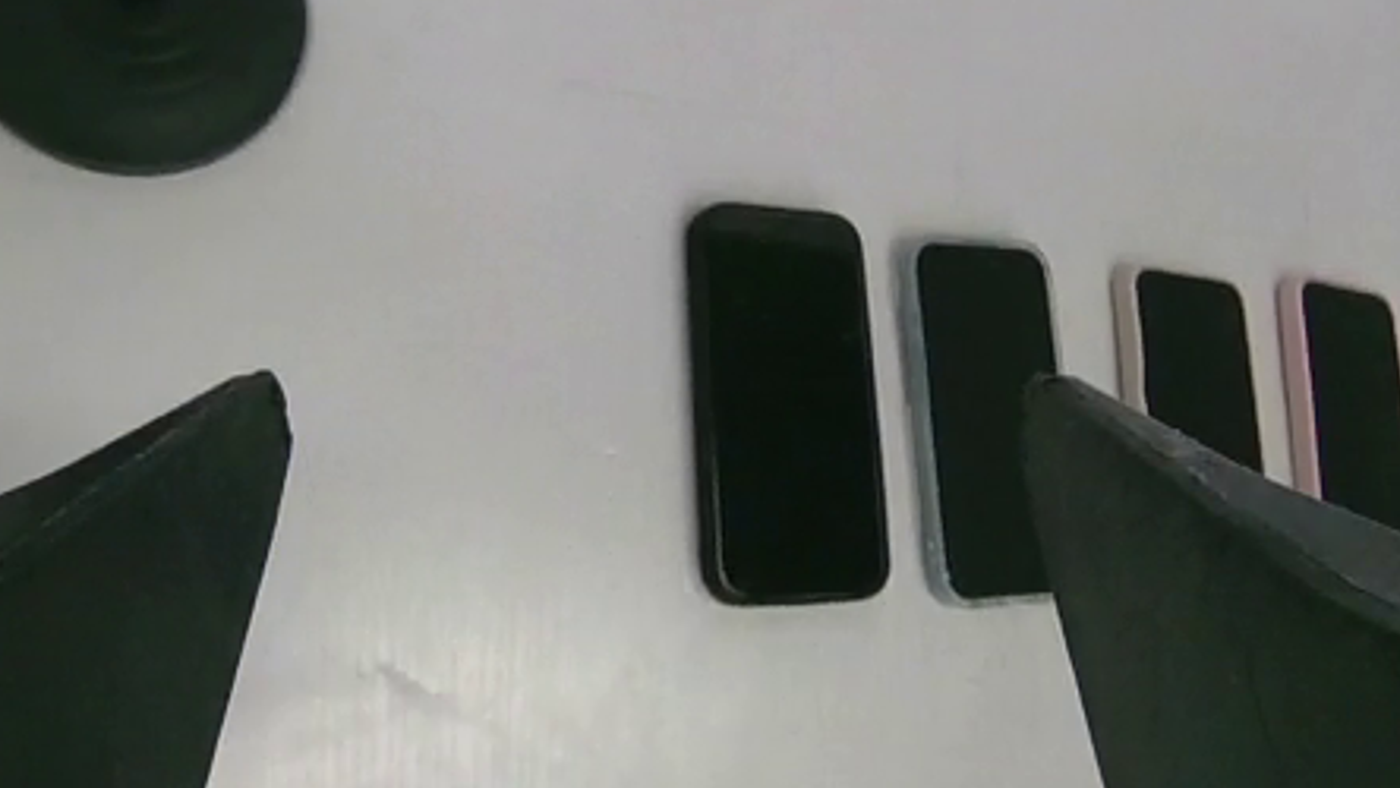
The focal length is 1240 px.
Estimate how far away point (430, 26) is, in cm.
45.7
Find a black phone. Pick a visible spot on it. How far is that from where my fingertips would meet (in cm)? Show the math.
Where the fingertips would meet: at (652, 401), depth ≈ 14.9 cm
Black phone: at (979, 332), depth ≈ 51.7 cm
Forward = object depth - fingertip depth = 51.7 - 14.9 = 36.8 cm
Right of the fingertips ≈ 13.2 cm
Down from the fingertips ≈ 1.3 cm
Distance = √(forward² + right² + down²) = √(36.8² + 13.2² + 1.3²) = 39.1 cm
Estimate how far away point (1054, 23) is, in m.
0.598
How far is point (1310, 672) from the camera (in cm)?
8.3
